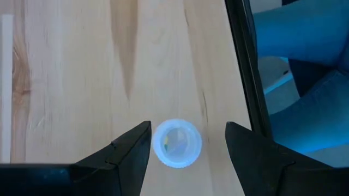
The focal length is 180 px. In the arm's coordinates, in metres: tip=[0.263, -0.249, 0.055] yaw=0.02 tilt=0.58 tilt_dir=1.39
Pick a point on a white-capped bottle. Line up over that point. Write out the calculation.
White-capped bottle: pixel (176, 142)
Spot straight below the gripper: (190, 130)
Gap right in the picture ≈ -0.008 m
Gap up in the picture ≈ -0.008 m
Picture right, in the arm's axes = (cos(yaw), sin(yaw)) = (cos(0.02), sin(0.02)) = (1.000, 0.020)
Picture up, in the arm's axes = (-sin(yaw), cos(yaw)) = (-0.020, 1.000)
Move = gap right × picture right + gap up × picture up = -0.008 × (1.000, 0.020) + (-0.008) × (-0.020, 1.000) = (-0.008, -0.008) m
New position = tip + move = (0.263, -0.249) + (-0.008, -0.008) = (0.255, -0.257) m
Length of the move = √((-0.008)² + (-0.008)²) = 0.011 m
Lined up before moving (within 0.02 m)? 0.011 < 0.02, so yes
